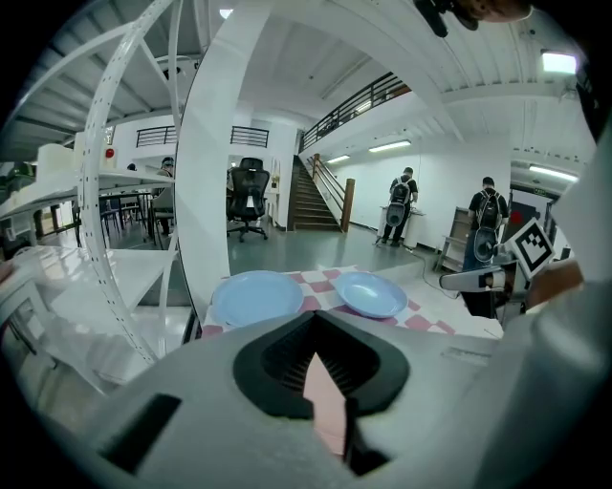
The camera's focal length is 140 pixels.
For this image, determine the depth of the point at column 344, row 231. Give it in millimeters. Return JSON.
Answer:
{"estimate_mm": 3383}
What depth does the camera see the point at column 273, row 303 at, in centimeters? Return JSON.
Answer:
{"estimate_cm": 38.8}
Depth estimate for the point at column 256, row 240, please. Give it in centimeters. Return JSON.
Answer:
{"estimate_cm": 209.9}
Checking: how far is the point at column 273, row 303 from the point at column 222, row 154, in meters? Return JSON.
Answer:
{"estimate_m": 0.792}
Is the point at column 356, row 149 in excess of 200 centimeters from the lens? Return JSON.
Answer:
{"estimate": true}
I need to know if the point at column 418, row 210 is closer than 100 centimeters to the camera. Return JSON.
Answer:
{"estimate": false}
